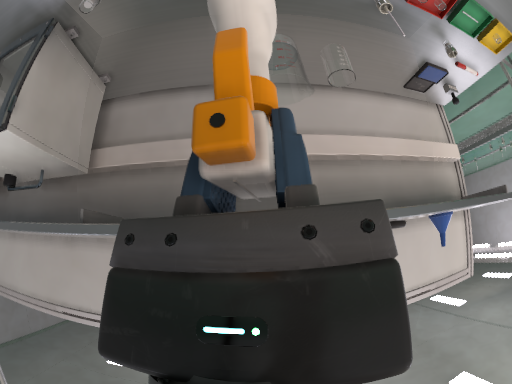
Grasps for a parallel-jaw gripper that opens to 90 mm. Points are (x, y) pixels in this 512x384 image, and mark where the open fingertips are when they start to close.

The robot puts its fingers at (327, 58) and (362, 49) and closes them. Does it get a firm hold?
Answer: No

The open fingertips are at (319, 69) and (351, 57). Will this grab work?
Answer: Yes

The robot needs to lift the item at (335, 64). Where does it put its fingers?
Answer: [[320, 67], [353, 59]]

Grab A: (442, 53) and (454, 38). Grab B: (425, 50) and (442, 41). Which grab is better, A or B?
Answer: A

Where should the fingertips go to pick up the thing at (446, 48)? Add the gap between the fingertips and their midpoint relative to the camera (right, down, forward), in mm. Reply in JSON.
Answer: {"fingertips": [[441, 50], [455, 42]], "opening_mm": 51, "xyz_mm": [520, -394, 366]}

